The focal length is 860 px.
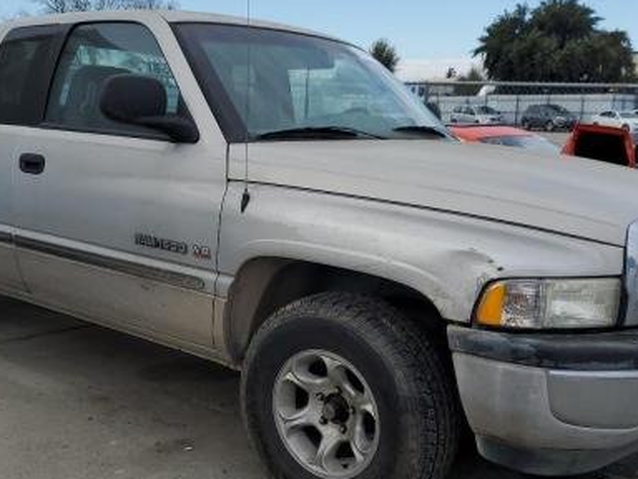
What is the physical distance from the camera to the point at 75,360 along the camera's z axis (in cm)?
496

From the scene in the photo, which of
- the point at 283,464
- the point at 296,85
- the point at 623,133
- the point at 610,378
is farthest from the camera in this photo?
the point at 623,133

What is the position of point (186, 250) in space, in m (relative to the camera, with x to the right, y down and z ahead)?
(-0.54, 0.04, 3.50)

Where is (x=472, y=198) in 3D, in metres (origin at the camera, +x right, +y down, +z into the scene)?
(0.50, -0.13, 2.86)

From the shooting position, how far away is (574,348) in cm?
265

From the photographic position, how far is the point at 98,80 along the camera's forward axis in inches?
161

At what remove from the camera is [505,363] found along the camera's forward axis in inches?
105

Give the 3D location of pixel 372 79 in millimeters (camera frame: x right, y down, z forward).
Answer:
(274, -820, 4434)

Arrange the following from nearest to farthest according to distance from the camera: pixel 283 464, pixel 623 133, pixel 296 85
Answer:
pixel 283 464 → pixel 296 85 → pixel 623 133

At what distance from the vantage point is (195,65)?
12.0ft

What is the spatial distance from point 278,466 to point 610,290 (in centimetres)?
139

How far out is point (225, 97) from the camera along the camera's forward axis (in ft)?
11.7

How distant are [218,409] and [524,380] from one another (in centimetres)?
205

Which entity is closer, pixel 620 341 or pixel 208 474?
pixel 620 341

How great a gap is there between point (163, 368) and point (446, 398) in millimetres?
2385

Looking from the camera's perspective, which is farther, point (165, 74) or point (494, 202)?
point (165, 74)

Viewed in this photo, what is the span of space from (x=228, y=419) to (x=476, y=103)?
1488 cm

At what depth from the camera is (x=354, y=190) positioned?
3.07 metres

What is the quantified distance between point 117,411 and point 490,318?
2.24 meters

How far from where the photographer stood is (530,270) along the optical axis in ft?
8.74

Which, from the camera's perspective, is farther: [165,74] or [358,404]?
[165,74]

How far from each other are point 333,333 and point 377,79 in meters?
1.89

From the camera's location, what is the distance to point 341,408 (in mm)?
3149
